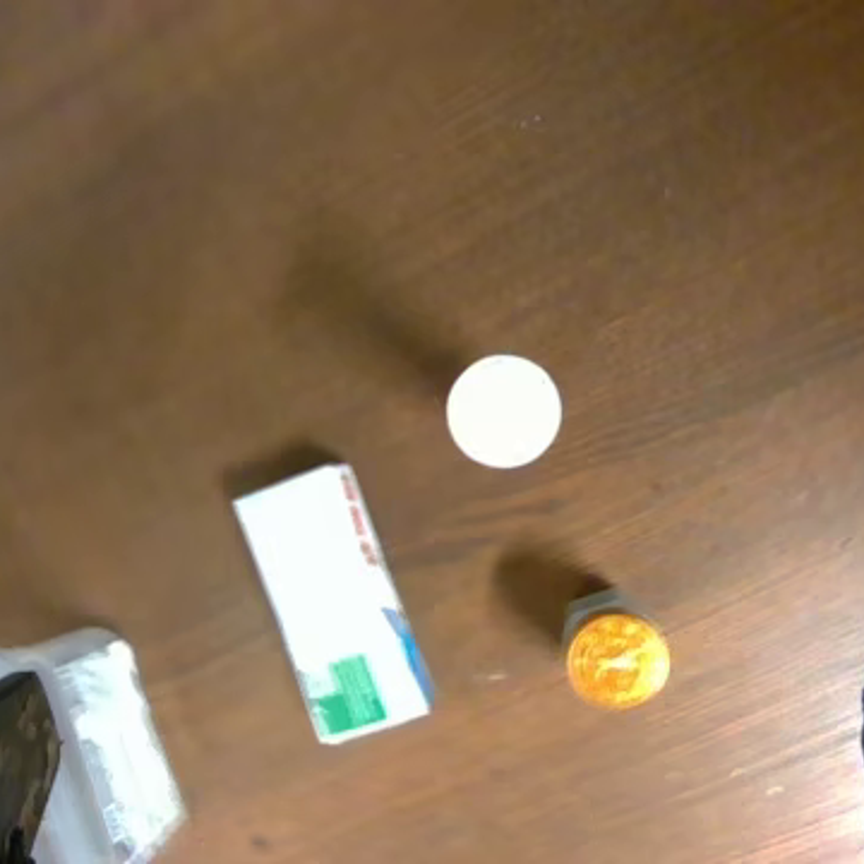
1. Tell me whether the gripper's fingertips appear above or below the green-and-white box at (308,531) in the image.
below
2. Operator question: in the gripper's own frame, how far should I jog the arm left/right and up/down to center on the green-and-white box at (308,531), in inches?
2.2 inches left, 4.7 inches down
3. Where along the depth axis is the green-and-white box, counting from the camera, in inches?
14.1 inches
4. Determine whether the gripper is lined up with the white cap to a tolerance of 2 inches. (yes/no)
yes
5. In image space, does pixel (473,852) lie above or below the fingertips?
below
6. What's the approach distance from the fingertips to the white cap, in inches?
6.0 inches
